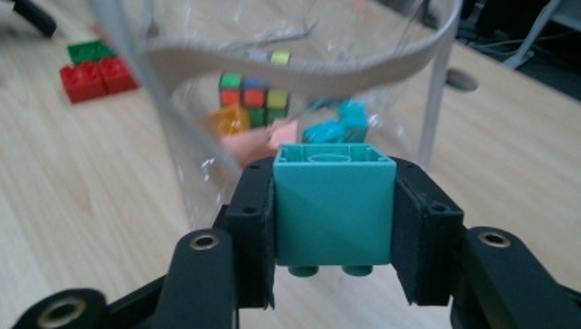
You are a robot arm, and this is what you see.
which one is more distant the surface at x=208, y=36 or the surface at x=42, y=157
surface at x=208, y=36
I need to know which is nearer the camera, the teal block located at x=333, y=205 or the surface at x=189, y=227.
teal block located at x=333, y=205
how far behind the surface at x=437, y=204, depth-wise, is the surface at x=67, y=259 (meters)? Digits only.
0.149
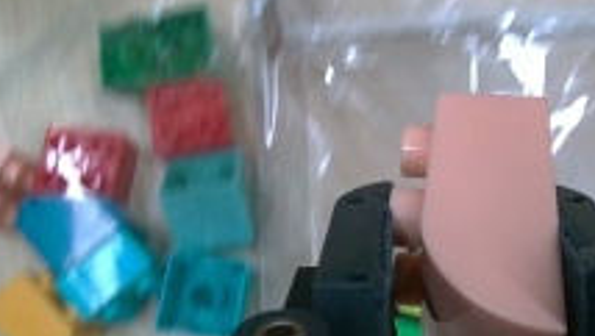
which one is more distant the surface at x=101, y=279 or the surface at x=499, y=231
surface at x=101, y=279
I need to know which is nearer the camera, the salmon-pink curved brick located at x=490, y=259 or the surface at x=126, y=159.
salmon-pink curved brick located at x=490, y=259
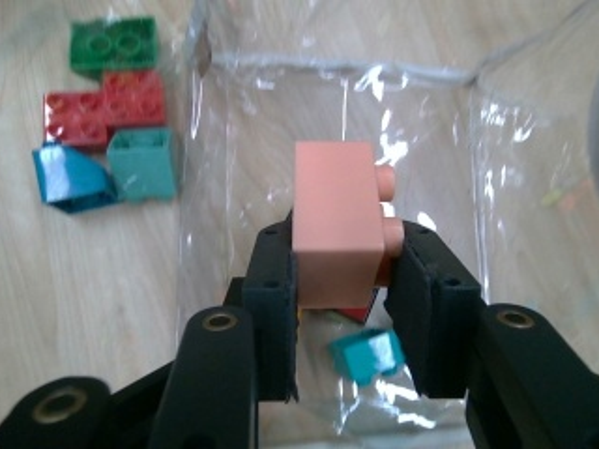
I need to know which is nearer the camera, the salmon-pink building brick located at x=337, y=223 or the red brick located at x=111, y=105.
salmon-pink building brick
